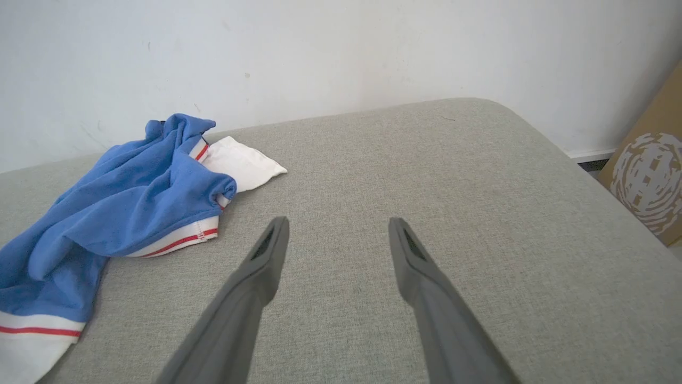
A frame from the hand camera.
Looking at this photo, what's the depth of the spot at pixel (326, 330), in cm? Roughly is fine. ~19 centimetres
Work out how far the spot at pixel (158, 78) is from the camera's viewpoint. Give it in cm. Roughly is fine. ~49 centimetres
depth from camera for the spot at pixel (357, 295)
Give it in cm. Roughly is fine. ~21 centimetres
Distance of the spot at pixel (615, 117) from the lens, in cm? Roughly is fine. ~63 centimetres
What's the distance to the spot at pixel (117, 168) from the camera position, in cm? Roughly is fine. ~30 centimetres
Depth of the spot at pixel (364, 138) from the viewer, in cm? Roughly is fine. ~37 centimetres
